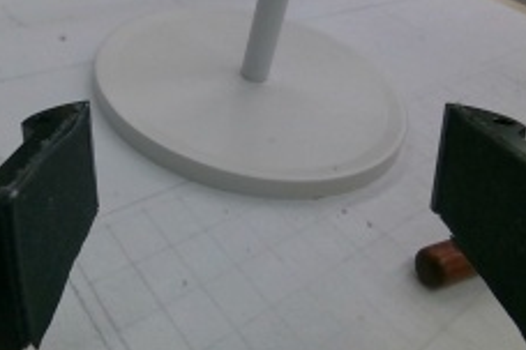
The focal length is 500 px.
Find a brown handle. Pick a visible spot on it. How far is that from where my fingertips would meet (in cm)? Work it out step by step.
Where the fingertips would meet: pixel (259, 143), depth ≈ 11.4 cm
Brown handle: pixel (441, 265), depth ≈ 22.6 cm
Forward = object depth - fingertip depth = 22.6 - 11.4 = 11.2 cm
Right of the fingertips ≈ 9.2 cm
Down from the fingertips ≈ 6.3 cm
Distance = sqrt(forward^2 + right^2 + down^2) = sqrt(11.2^2 + 9.2^2 + 6.3^2) = 15.8 cm
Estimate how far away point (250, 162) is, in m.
0.267
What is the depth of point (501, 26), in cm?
54.0
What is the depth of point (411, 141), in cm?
32.9
